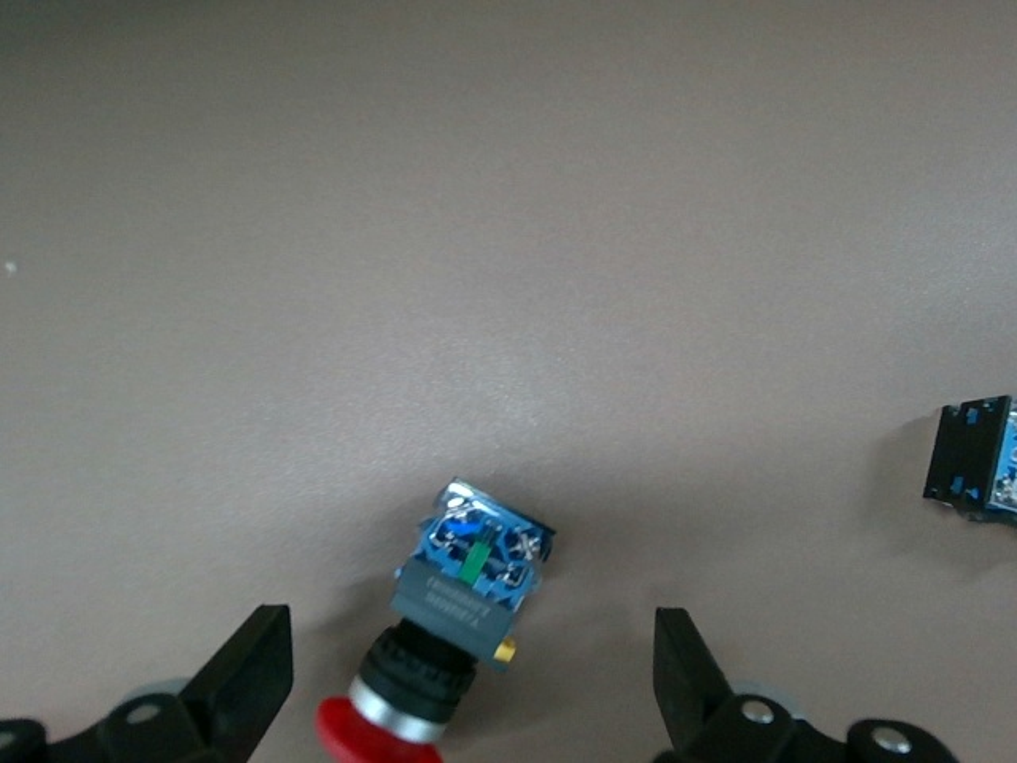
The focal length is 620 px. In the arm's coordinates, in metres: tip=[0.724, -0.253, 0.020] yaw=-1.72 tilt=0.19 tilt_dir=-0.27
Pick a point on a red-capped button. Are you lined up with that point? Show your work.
Red-capped button: pixel (471, 592)
Where the gripper would land: (475, 618)
Error right in the picture ≈ -0.001 m
Error up in the picture ≈ 0.008 m
Picture right, in the arm's axes = (cos(yaw), sin(yaw)) = (cos(-1.72), sin(-1.72)) = (-0.149, -0.989)
Picture up, in the arm's axes = (-sin(yaw), cos(yaw)) = (0.989, -0.149)
Move = error right × picture right + error up × picture up = -0.001 × (-0.149, -0.989) + 0.008 × (0.989, -0.149) = (0.008, 0.000) m
Goal = tip + move = (0.724, -0.253) + (0.008, 0.000) = (0.732, -0.253) m
Length of the move = √(0.008² + 0.000²) = 0.008 m
Lined up (within 0.02 m)? 0.008 < 0.02, so yes
